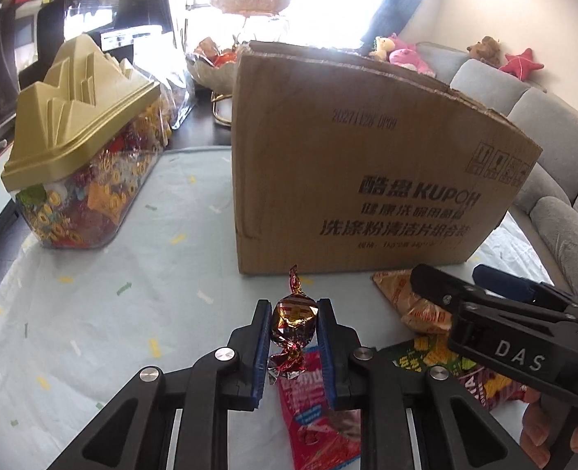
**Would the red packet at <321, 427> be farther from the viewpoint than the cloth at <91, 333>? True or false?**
false

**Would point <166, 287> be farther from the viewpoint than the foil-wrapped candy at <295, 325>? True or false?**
true

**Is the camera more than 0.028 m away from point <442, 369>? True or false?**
true

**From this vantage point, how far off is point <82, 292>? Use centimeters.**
15.4 cm

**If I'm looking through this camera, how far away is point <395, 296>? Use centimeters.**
17.8 cm

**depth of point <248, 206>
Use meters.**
0.137 m

